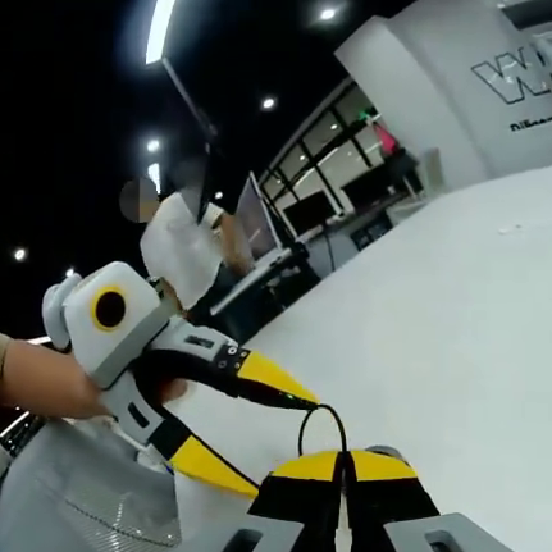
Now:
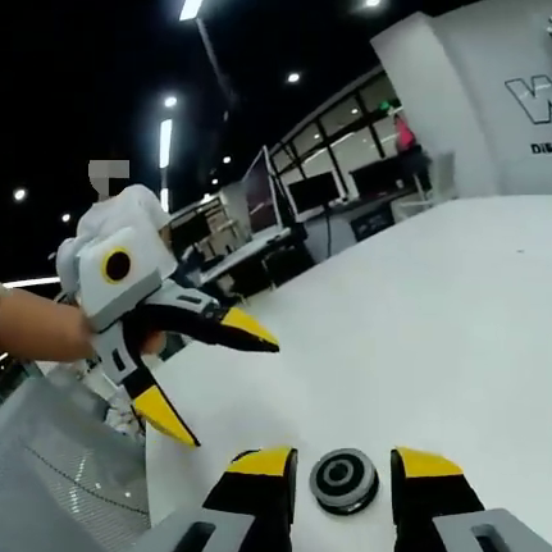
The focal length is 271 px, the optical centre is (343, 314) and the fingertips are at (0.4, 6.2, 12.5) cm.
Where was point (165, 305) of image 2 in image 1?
[174, 350]
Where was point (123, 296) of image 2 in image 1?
[123, 344]
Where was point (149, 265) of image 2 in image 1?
[147, 304]
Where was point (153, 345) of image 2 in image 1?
[171, 392]
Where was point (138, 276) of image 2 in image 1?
[137, 318]
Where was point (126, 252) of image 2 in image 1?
[118, 292]
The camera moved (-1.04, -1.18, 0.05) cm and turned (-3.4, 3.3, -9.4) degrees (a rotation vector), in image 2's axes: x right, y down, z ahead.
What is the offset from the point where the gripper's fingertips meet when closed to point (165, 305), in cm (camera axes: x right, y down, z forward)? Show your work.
In image 1: (174, 350)
Lens distortion: noticeable, but triangulation still works here
With the camera's turn undone = (174, 350) rotated by (3.4, -3.3, 9.4) degrees = (150, 305)
Parallax in x = 150 - 165 = -15 px
Pixels from centre = 150 - 343 = -193 px
Depth = (focal length * move right - pixels from centre * move ahead) / parallax = (271 * (-1.04) - (-193) * 0.05) / (-15) = (-281.84 - (-9.65)) / (-15) = -272.19 / (-15) = 18.1 cm
Right of the camera ≈ -14.1 cm
Down from the camera ≈ -0.7 cm
From the fingertips = (right, down, depth) - fingertips = (-14.1, -0.7, 18.1) - (0.4, 6.2, 12.5) = (-14.5, -6.9, 5.6) cm
Between the fingers? no
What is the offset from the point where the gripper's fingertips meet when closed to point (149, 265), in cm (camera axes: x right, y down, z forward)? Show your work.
In image 1: (147, 304)
Lens distortion: too large to triangulate
Depth ≈ 18.0 cm
Right of the camera ≈ -16.1 cm
Down from the camera ≈ -4.1 cm
From the fingertips = (right, down, depth) - fingertips = (-16.1, -4.1, 18.0) - (0.4, 6.2, 12.5) = (-16.5, -10.3, 5.5) cm
Between the fingers? no
